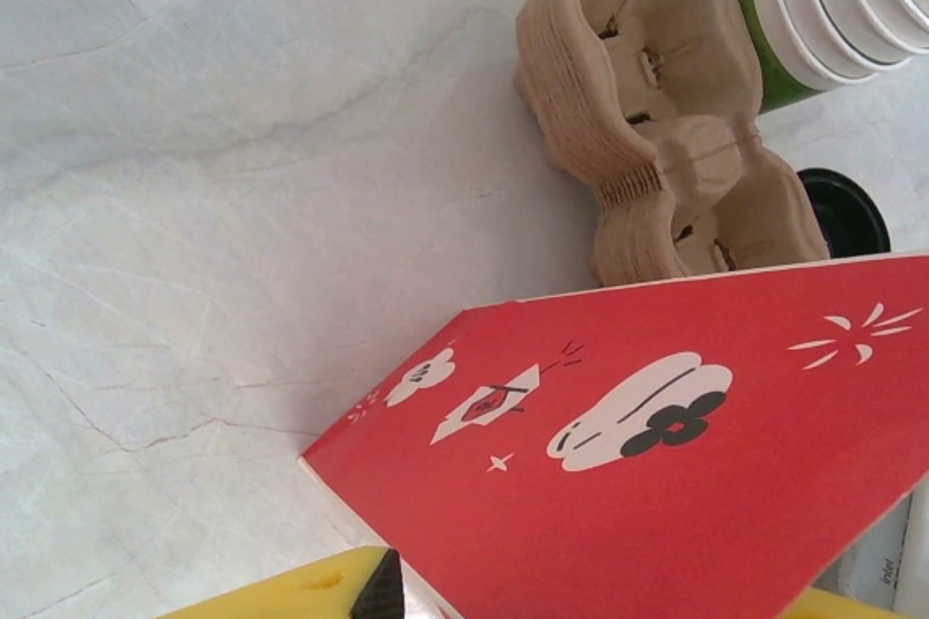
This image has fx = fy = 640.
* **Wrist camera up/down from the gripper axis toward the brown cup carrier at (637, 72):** up
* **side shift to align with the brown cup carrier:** 0.07 m right
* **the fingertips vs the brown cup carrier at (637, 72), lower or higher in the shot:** lower
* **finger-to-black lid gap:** 0.38 m
